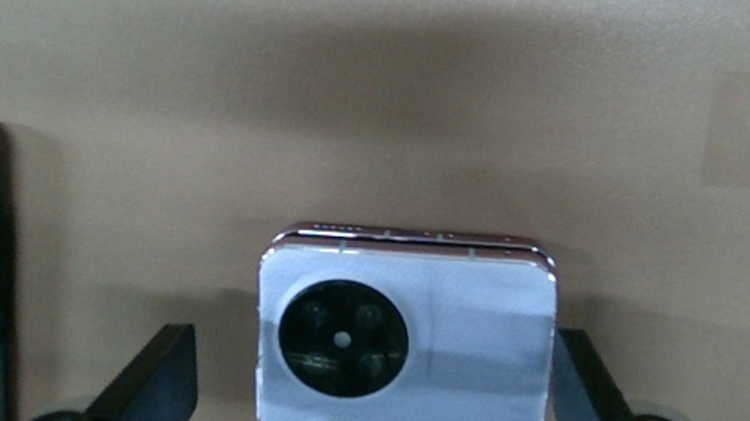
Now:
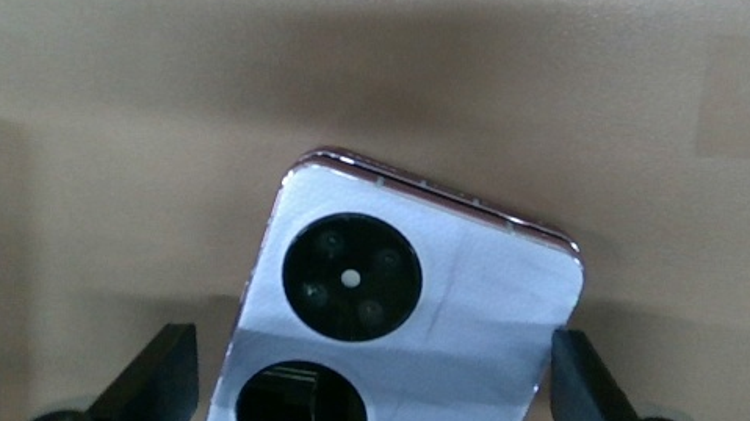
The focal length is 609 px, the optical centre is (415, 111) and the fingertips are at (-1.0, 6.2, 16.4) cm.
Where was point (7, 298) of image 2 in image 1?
[38, 301]
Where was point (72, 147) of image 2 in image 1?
[104, 159]
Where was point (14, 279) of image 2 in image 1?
[46, 282]
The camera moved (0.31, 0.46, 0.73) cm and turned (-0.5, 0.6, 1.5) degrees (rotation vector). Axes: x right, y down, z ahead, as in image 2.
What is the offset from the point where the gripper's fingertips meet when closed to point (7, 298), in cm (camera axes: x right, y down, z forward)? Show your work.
In image 1: (38, 301)
Lens distortion: small
Corrected for the turn = (38, 301) rotated by (0.5, -0.6, -1.5) degrees = (35, 306)
Parallax in x = 35 - 7 = 28 px
Pixels from centre = 35 - 415 = -380 px
Depth = (focal length * move right - pixels from centre * move ahead) / parallax = (609 * 0.31 - (-380) * 0.73) / 28 = (188.79 - (-277.4)) / 28 = 466.19 / 28 = 16.6 cm
Right of the camera: about -11.3 cm
Down from the camera: about 5.2 cm
From the fingertips = (right, down, depth) - fingertips = (-11.3, 5.2, 16.6) - (-1.0, 6.2, 16.4) = (-10.3, -1.0, 0.2) cm
If I closed now, would that point be between the fingertips? no
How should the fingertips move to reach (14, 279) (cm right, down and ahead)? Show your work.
In image 1: (46, 282)
Lens distortion: small
Corrected for the turn = (46, 282) rotated by (0.5, -0.6, -1.5) degrees = (43, 287)
Parallax in x = 43 - 14 = 29 px
Pixels from centre = 43 - 415 = -372 px
Depth = (focal length * move right - pixels from centre * move ahead) / parallax = (609 * 0.31 - (-372) * 0.73) / 29 = (188.79 - (-271.56)) / 29 = 460.35 / 29 = 15.9 cm
Right of the camera = (x - centre x) * depth / focal length = (14 - 415) * 15.9 / 609 = -10.5 cm
Down from the camera = (y - centre y) * depth / focal length = (279 - 111) * 15.9 / 609 = 4.4 cm
From the fingertips = (right, down, depth) - fingertips = (-10.5, 4.4, 15.9) - (-1.0, 6.2, 16.4) = (-9.5, -1.8, -0.5) cm
If I closed now, would that point be between the fingertips? no
